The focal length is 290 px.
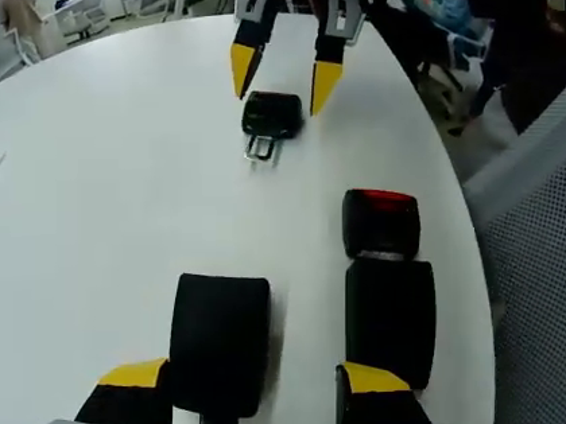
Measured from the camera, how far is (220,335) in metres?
0.13

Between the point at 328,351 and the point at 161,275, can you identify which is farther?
the point at 161,275

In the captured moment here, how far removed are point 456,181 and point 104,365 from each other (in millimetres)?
328

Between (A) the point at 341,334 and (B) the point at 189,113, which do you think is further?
(B) the point at 189,113

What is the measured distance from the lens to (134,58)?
1.255 feet

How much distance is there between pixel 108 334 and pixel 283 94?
0.25m

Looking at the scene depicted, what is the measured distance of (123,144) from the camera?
0.25 meters

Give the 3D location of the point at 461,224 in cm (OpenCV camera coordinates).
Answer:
(15.5, 0.8, 21.2)

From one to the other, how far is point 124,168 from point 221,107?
0.12 m

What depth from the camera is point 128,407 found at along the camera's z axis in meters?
0.06

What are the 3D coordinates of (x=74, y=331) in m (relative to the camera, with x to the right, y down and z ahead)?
(-0.145, 0.085, 0.149)

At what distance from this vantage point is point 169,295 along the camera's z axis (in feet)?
0.56

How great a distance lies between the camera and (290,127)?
24.7cm

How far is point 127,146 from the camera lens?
0.25m

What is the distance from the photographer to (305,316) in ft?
0.55

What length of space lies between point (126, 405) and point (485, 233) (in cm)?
27.7

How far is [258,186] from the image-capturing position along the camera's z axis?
22.5 cm

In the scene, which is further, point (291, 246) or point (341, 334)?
point (291, 246)

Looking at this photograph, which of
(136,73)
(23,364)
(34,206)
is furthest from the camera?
(136,73)

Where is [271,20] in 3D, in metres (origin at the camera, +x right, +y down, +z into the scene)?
(-0.005, -0.164, 0.205)

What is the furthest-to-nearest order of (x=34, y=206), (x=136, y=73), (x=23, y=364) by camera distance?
(x=136, y=73)
(x=34, y=206)
(x=23, y=364)

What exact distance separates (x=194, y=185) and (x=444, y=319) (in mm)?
217

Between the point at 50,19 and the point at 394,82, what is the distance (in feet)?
12.63
